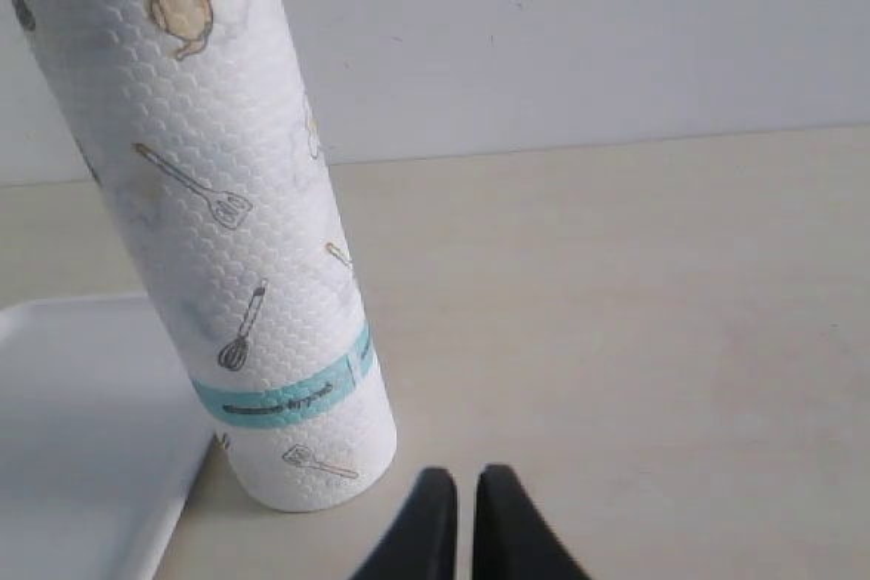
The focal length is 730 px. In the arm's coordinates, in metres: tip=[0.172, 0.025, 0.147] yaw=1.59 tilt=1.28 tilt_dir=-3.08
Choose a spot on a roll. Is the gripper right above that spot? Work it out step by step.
Roll: pixel (185, 107)
Where the gripper would land: below the picture
Error right in the picture ≈ -0.086 m
Error up in the picture ≈ 0.147 m
Picture right, in the arm's axes = (cos(yaw), sin(yaw)) = (cos(1.59), sin(1.59)) = (-0.019, 1.000)
Picture up, in the arm's axes = (-sin(yaw), cos(yaw)) = (-1.000, -0.019)
Move = error right · picture right + error up · picture up = -0.086 · (-0.019, 1.000) + 0.147 · (-1.000, -0.019) = (-0.145, -0.089) m
Goal = tip + move = (0.172, 0.025) + (-0.145, -0.089) = (0.027, -0.064) m
Distance to move = √((-0.145)² + (-0.089)²) = 0.170 m
Lined up (within 0.02 m)? 0.170 ≥ 0.02, so no
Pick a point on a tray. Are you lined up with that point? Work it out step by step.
Tray: pixel (107, 432)
Where the gripper would land: below the picture
Error right in the picture ≈ -0.218 m
Error up in the picture ≈ 0.207 m
Picture right, in the arm's axes = (cos(yaw), sin(yaw)) = (cos(1.59), sin(1.59)) = (-0.019, 1.000)
Picture up, in the arm's axes = (-sin(yaw), cos(yaw)) = (-1.000, -0.019)
Move = error right · picture right + error up · picture up = -0.218 · (-0.019, 1.000) + 0.207 · (-1.000, -0.019) = (-0.203, -0.222) m
Goal = tip + move = (0.172, 0.025) + (-0.203, -0.222) = (-0.031, -0.197) m
Distance to move = √((-0.203)² + (-0.222)²) = 0.301 m
Lined up (within 0.02 m)? 0.301 ≥ 0.02, so no
